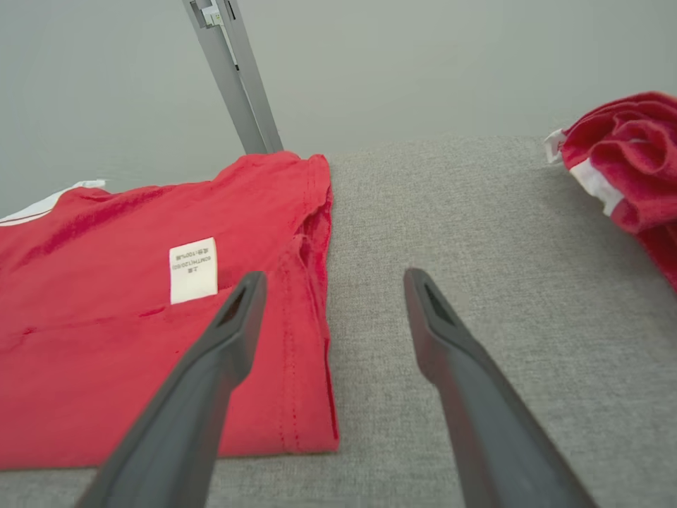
depth excess of the spot at (407, 200) over the spot at (126, 379): 7 centimeters
more distant of the spot at (66, 413) / the spot at (648, 185): the spot at (66, 413)
the spot at (66, 413) to the spot at (59, 336) dist: 5 centimeters
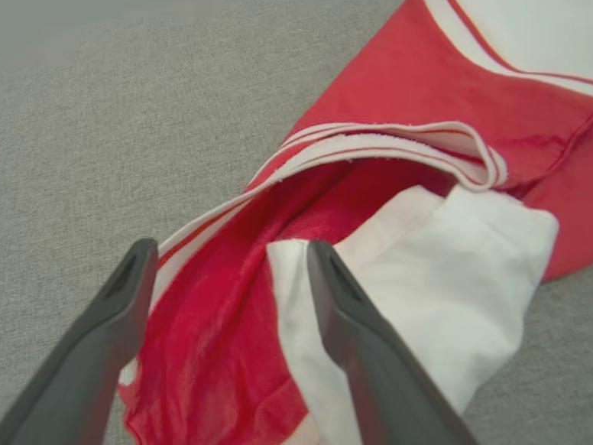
depth excess of the spot at (255, 86) over the spot at (377, 395): 17 centimeters
more distant of the spot at (386, 333) / the spot at (380, 256): the spot at (380, 256)
the spot at (377, 395) to the spot at (380, 256) dist: 7 centimeters
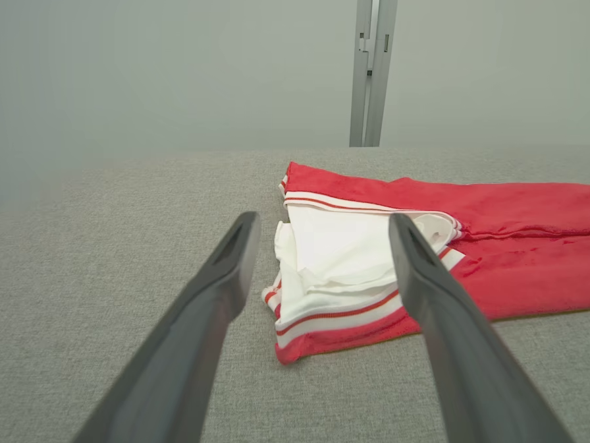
depth excess of the spot at (425, 117) over the spot at (303, 20): 11 centimeters
more distant of the spot at (493, 22) / the spot at (39, 206): the spot at (493, 22)
the spot at (197, 105) to the spot at (425, 117) dist: 54 centimeters
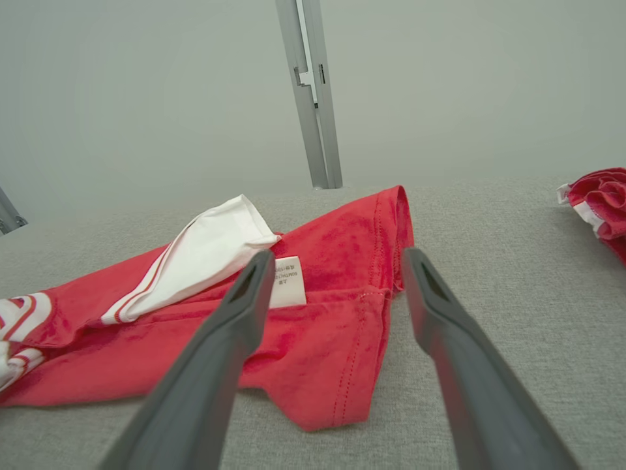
depth excess of the spot at (442, 18) over the spot at (178, 212): 9 centimeters
the spot at (23, 217) to the spot at (377, 216) dist: 129 centimeters
